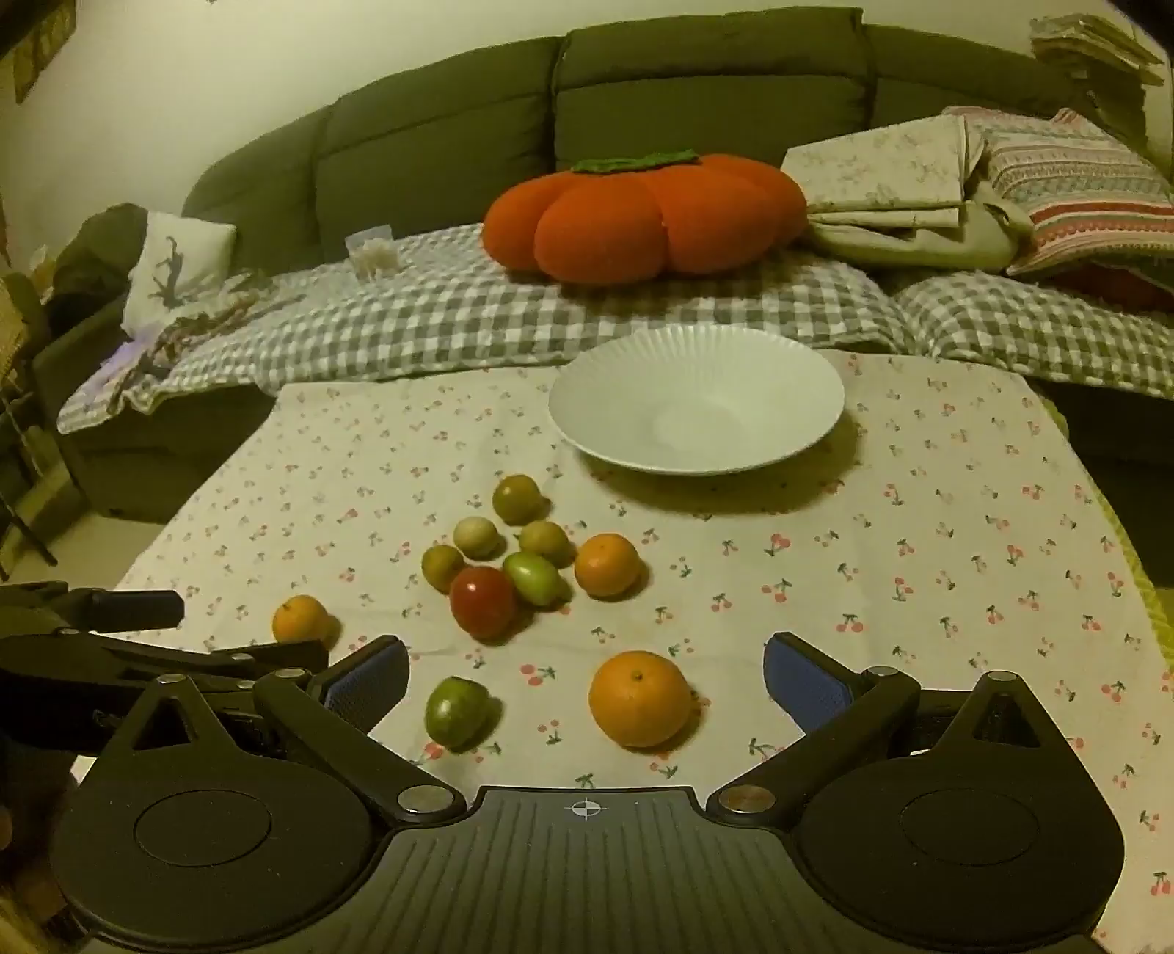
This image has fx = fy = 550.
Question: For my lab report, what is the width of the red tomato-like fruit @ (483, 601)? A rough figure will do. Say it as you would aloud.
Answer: Three centimetres.

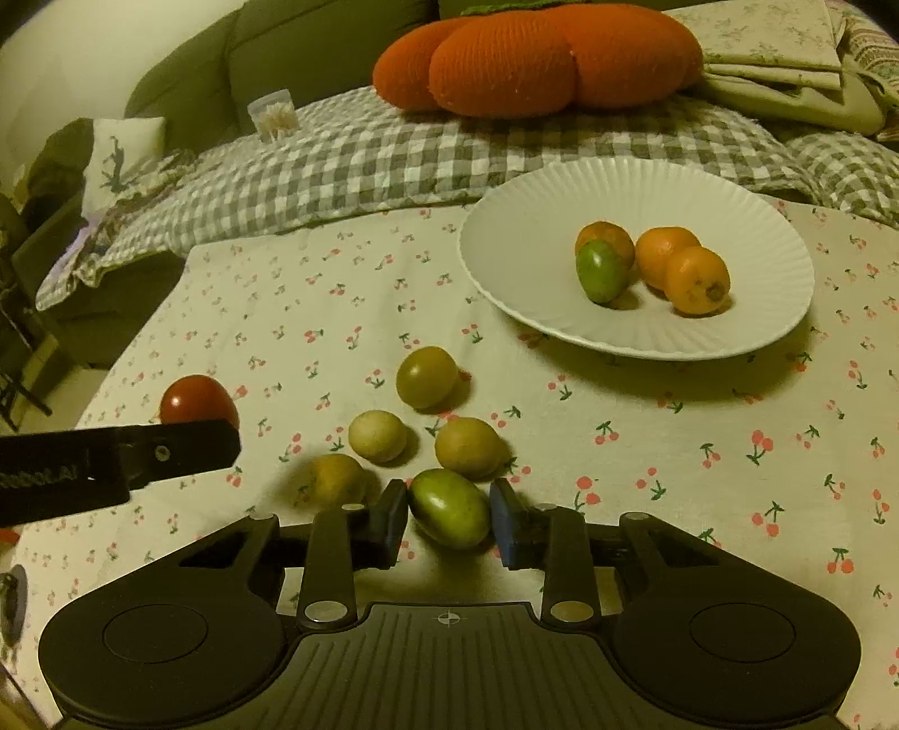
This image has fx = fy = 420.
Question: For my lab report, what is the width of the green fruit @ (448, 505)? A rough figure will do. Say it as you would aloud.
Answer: Three centimetres.

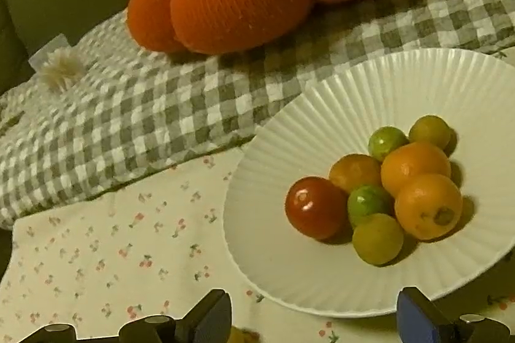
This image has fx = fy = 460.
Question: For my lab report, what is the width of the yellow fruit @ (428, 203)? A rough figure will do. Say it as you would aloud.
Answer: Three centimetres.

